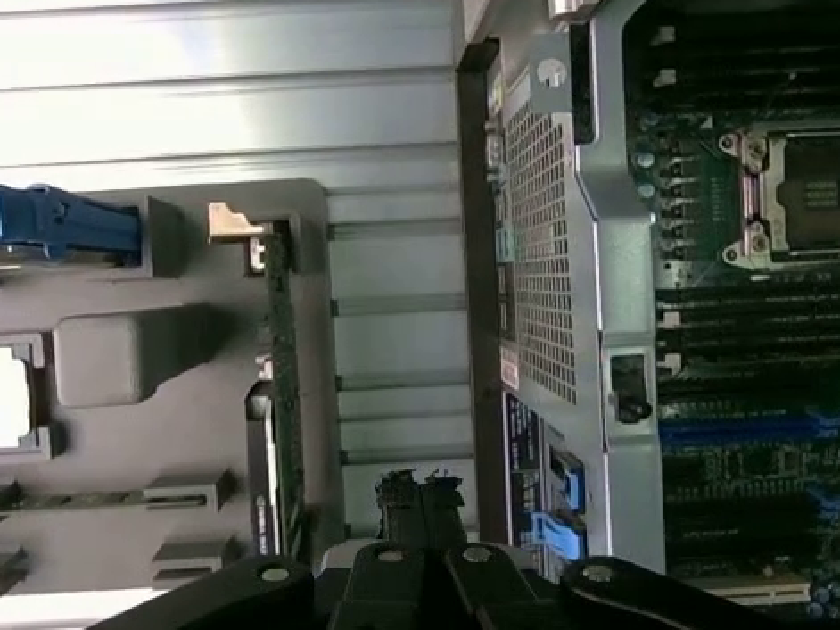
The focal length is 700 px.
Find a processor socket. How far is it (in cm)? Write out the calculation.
Position in the image: (810, 191)
Edges: (815, 121), (822, 266)
Size in the image = √((822 − 815)² + (266 − 121)²) = 145 px
Actual size ≈ 7.2 cm
Distance from the camera = focal length × actual size ÷ size in the image = 700 × 7.2 ÷ 145 = 34.8 cm
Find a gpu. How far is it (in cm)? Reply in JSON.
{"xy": [279, 381], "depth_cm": 29.4}
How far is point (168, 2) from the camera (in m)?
0.36
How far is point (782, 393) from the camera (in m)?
0.35
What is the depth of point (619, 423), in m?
0.20
